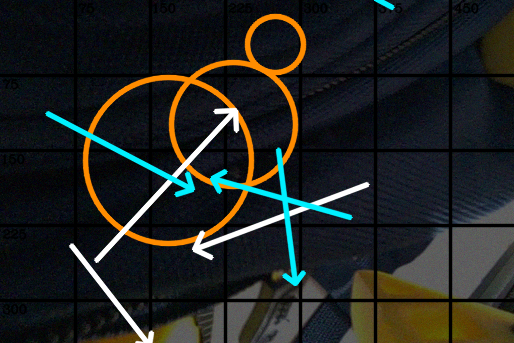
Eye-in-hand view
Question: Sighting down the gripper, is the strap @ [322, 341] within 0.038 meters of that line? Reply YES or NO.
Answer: NO

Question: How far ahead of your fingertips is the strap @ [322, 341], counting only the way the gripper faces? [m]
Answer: 0.048 meters

